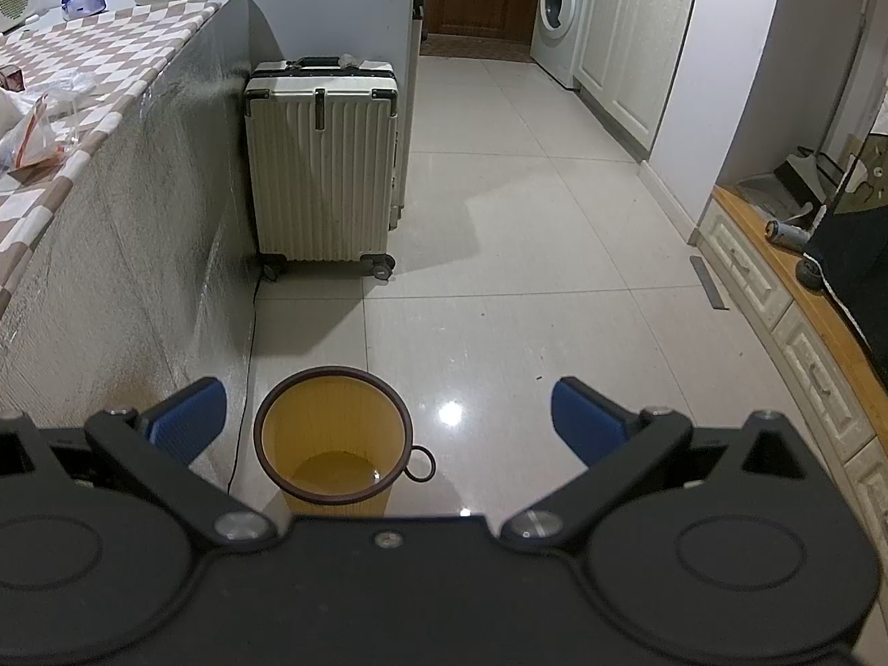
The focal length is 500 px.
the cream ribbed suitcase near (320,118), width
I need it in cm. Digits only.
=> 33.9
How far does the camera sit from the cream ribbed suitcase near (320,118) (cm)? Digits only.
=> 106.9
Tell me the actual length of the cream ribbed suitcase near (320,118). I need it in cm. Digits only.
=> 52.2
